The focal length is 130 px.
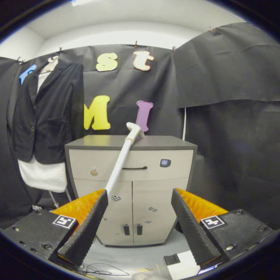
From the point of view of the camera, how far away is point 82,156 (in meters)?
0.441

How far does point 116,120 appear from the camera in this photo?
101.8 cm

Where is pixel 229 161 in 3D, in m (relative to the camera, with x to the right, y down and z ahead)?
(0.544, 0.146, 0.612)

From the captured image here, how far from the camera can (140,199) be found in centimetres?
51.5

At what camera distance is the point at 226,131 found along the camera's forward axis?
62.5 cm

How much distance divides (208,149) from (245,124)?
35.2 cm

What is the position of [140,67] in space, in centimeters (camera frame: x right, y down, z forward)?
(-0.5, -74.7, 95.1)

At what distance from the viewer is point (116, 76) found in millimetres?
954

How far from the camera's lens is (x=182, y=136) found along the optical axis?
3.498ft

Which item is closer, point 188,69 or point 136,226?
point 136,226

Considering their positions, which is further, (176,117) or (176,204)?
(176,117)

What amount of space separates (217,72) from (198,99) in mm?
290

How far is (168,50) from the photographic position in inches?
37.29

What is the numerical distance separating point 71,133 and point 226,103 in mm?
884

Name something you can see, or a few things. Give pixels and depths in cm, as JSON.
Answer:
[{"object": "grey two-door cabinet", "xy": [131, 186], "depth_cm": 49.8}, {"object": "white garment steamer wand", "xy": [122, 160], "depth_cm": 40.9}, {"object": "white shirt", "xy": [44, 175], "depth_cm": 47.2}]

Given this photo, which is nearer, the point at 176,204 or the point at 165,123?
the point at 176,204

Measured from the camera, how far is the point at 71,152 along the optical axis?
0.432m

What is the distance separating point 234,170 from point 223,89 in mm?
559
